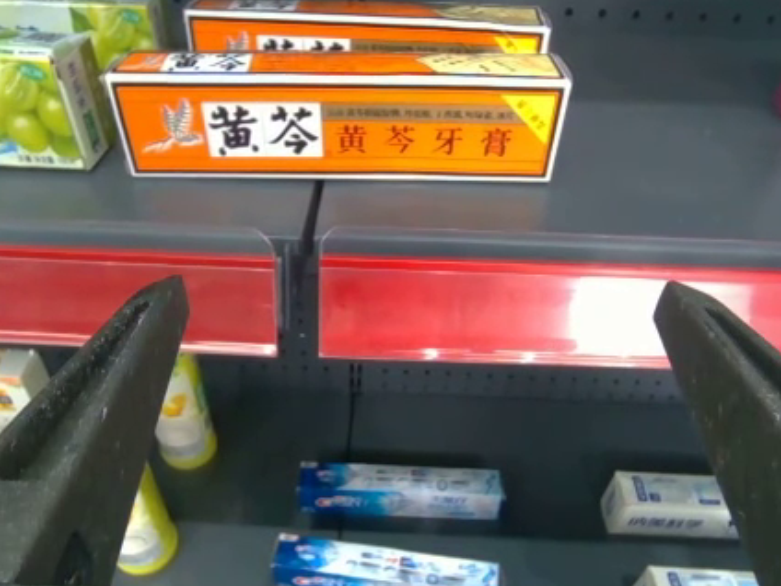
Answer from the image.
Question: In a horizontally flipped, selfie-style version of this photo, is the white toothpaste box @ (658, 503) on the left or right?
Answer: left

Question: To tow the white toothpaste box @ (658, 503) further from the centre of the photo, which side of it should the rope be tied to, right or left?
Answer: right

